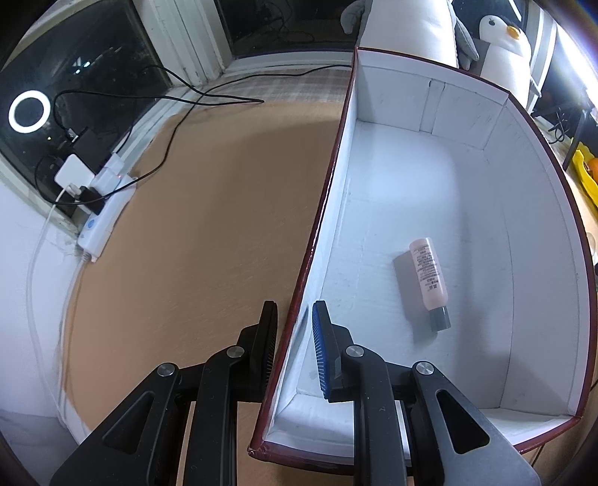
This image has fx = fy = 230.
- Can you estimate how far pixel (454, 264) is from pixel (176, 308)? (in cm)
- 24.6 cm
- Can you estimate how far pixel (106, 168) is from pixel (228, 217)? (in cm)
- 21.2 cm
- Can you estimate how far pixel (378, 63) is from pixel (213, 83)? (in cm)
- 38.0 cm
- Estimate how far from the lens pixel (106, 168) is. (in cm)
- 22.3 cm
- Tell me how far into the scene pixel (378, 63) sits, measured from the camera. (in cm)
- 17.0 cm
